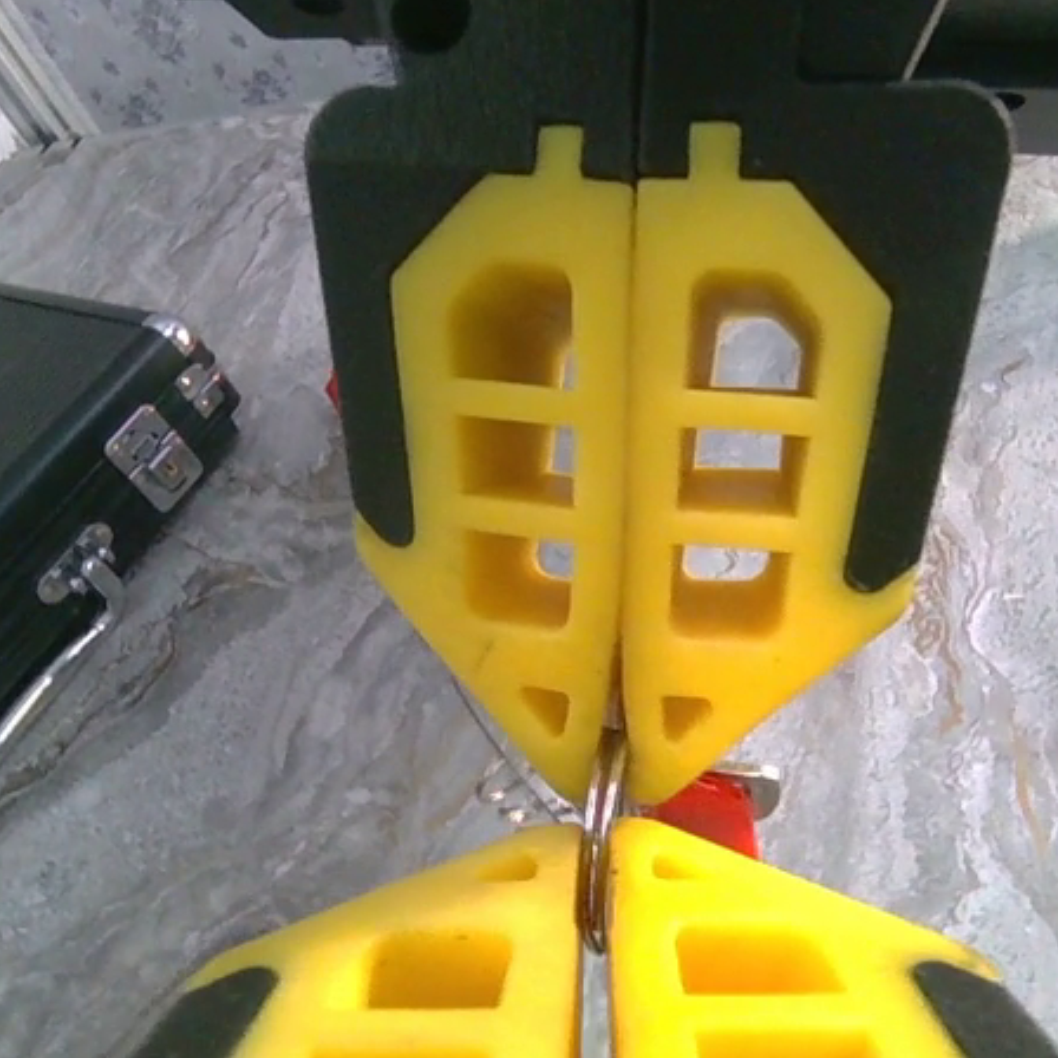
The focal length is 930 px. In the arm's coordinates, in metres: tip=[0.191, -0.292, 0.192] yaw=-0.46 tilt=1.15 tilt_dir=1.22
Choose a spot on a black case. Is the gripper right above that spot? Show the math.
Black case: at (10, 440)
Spot straight below the gripper: below the image
Offset right in the image ≈ -0.249 m
Offset up in the image ≈ 0.215 m
Image right, in the arm's axes = (cos(yaw), sin(yaw)) = (cos(-0.46), sin(-0.46)) = (0.896, -0.444)
Image up, in the arm's axes = (-sin(yaw), cos(yaw)) = (0.444, 0.896)
Move = offset right * image right + offset up * image up = -0.249 * (0.896, -0.444) + 0.215 * (0.444, 0.896) = (-0.128, 0.303) m
New position = tip + move = (0.191, -0.292) + (-0.128, 0.303) = (0.063, 0.011) m
Distance to move = sqrt((-0.128)^2 + 0.303^2) = 0.329 m
Lined up (within 0.02 m)? 0.329 >= 0.02, so no
